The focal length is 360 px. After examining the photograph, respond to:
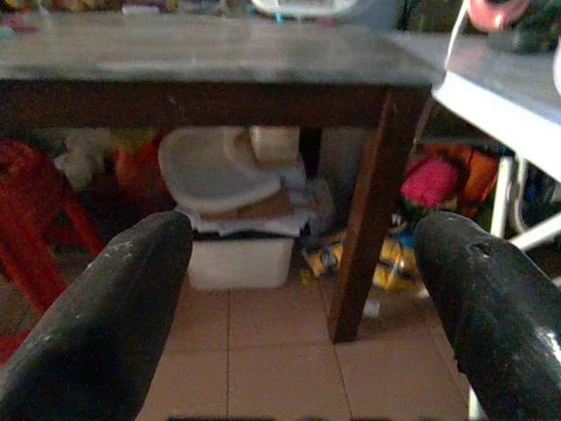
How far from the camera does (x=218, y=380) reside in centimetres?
84.4

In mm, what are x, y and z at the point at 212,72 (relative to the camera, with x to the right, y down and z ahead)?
(-89, -172, 456)

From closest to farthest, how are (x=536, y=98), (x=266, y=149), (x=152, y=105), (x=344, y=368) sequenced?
(x=536, y=98) < (x=152, y=105) < (x=344, y=368) < (x=266, y=149)

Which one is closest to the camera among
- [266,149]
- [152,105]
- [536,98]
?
[536,98]

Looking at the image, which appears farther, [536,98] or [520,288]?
[536,98]

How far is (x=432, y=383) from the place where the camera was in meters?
0.849

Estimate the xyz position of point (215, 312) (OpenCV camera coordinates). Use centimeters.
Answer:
(-18.4, 28.3, 97.5)

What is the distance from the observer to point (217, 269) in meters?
0.967

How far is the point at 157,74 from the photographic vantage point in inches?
17.65

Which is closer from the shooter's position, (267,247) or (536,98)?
(536,98)

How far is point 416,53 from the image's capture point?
552 mm

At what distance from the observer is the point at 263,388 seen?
32.76 inches

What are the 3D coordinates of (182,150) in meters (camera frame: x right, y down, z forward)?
(-0.296, -0.170, 1.064)

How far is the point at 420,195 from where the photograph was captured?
0.970 m

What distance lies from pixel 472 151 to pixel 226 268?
727mm

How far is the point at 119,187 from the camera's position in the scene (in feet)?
3.386

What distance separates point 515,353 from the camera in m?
0.060

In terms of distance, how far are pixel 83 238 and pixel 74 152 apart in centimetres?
25.2

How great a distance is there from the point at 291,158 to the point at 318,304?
42.6 centimetres

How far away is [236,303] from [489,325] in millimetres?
980

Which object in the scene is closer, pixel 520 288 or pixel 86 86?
pixel 520 288

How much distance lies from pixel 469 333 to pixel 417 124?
523 mm

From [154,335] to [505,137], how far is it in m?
0.420
